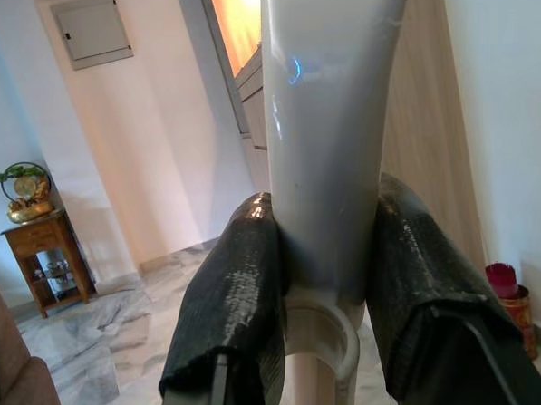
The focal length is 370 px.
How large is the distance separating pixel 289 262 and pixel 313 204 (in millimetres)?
14

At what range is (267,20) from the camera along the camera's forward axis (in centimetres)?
6.3

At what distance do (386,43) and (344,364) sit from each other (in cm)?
6.1

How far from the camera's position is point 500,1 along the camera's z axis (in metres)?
0.94

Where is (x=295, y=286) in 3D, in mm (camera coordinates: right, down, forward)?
(5, 17, 76)

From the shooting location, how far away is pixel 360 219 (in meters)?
0.07

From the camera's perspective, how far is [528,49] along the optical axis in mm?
908

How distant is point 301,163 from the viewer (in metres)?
0.07

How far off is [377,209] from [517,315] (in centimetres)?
128.2

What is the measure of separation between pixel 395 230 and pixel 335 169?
1.5 cm

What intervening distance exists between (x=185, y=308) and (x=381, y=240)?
1.45 inches

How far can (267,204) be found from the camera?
75 millimetres

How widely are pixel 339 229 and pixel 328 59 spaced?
0.099 ft

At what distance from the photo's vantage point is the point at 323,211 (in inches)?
2.67

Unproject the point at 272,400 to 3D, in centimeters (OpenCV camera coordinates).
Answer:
(0.0, 3.5, 6.5)

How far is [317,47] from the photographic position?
6.1 centimetres

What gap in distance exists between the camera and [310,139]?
0.06 metres

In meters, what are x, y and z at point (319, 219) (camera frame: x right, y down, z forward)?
(0.009, 0.003, 0.069)
